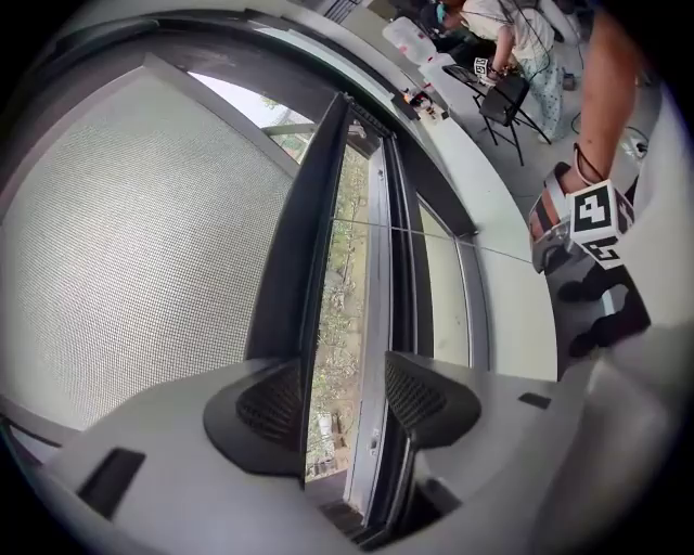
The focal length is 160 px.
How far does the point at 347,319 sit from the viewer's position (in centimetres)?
159.8

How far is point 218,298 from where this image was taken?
0.293 meters

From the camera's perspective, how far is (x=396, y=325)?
19.3 cm

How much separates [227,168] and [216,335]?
0.404 meters

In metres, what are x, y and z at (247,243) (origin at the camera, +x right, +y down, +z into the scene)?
(-0.238, -0.080, 0.364)

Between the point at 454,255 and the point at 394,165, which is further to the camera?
the point at 454,255

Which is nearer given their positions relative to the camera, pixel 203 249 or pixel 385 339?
pixel 385 339

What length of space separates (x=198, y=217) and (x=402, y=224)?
15.99 inches

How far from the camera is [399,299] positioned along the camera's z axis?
0.676 feet

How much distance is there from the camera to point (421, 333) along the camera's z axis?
0.190m

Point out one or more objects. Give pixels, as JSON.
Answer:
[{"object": "see-through mesh shade", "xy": [130, 239]}, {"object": "bar", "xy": [308, 239]}]

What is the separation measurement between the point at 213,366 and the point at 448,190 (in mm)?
898

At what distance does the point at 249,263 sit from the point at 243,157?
1.021 ft

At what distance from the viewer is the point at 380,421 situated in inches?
6.13

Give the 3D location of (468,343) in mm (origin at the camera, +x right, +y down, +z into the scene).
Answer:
(551, 299, 597)

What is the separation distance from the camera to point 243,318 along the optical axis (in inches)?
13.01

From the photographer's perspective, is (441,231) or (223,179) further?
(441,231)

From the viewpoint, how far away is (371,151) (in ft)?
1.415
